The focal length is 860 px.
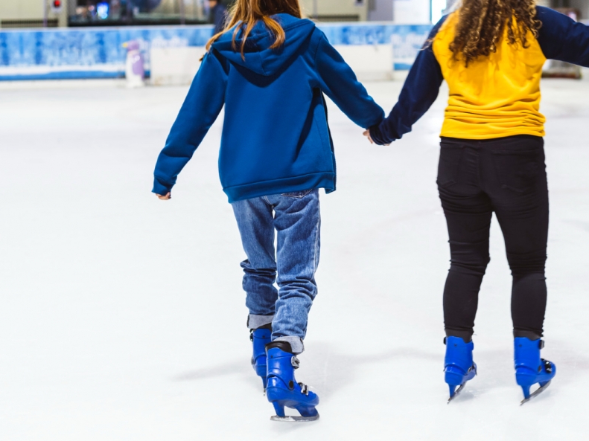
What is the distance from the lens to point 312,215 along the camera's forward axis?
2440mm

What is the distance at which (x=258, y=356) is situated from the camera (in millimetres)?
2648

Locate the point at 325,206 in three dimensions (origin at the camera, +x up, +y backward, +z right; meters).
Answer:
(0.09, -5.53, 0.20)

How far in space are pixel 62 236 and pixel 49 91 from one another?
34.0ft

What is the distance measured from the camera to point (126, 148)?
8.11m

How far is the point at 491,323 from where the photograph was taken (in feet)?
10.8

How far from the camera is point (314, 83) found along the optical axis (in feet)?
7.93

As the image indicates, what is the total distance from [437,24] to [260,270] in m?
0.88

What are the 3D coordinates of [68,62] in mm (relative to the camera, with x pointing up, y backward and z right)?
(2905, -15968, -4126)

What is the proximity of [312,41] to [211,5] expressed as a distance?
11.2 meters

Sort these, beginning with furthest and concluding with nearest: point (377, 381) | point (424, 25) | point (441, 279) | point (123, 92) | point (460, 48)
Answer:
point (424, 25) > point (123, 92) > point (441, 279) > point (377, 381) > point (460, 48)

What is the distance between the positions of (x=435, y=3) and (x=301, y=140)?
19.1 meters

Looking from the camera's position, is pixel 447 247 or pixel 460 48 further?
pixel 447 247

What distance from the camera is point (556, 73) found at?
16042mm

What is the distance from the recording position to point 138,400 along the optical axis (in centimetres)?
266

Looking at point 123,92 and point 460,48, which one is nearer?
point 460,48

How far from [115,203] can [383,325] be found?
2898mm

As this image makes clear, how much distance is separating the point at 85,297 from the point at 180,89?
10.9 meters

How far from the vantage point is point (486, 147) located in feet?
7.60

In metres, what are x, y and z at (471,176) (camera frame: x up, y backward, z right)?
(0.12, -2.36, 0.49)

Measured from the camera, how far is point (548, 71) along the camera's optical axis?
1622 centimetres

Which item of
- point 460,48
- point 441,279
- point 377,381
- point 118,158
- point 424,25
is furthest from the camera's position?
point 424,25
